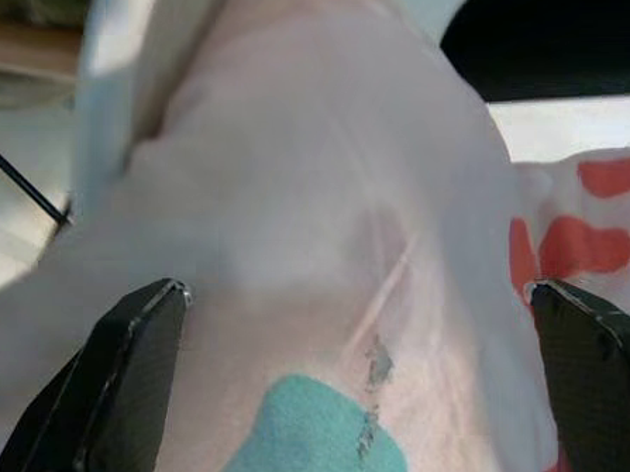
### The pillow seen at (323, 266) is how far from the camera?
14.5cm

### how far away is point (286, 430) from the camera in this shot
12.2cm

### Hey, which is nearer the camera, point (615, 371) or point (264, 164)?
Point (615, 371)

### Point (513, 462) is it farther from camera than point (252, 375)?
Yes

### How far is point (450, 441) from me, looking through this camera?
14.4cm

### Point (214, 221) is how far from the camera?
14.5cm

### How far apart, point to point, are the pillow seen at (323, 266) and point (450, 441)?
5.4cm

